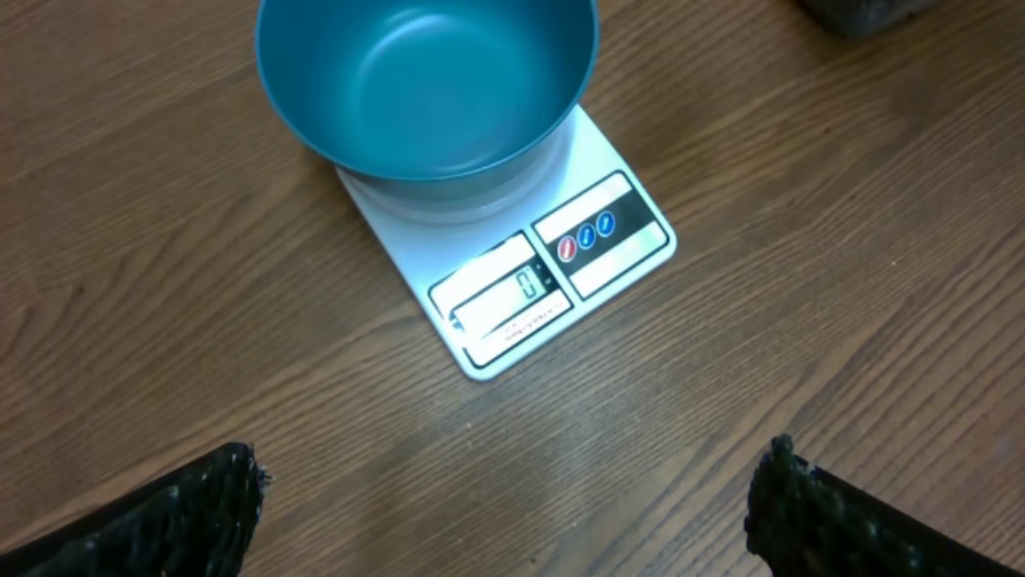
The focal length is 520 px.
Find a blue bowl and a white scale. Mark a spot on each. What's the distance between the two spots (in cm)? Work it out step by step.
Blue bowl: pixel (422, 88), depth: about 31.6 cm
White scale: pixel (514, 257), depth: about 31.1 cm
Offset across the image: about 11.7 cm
Depth offset = 31.6 - 31.1 = 0.5 cm
Distance = sqrt(offset across the image^2 + depth offset^2) = sqrt(11.7^2 + 0.5^2) = 11.7 cm
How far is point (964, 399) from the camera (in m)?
0.312
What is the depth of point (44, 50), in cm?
37.2
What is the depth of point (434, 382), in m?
0.312
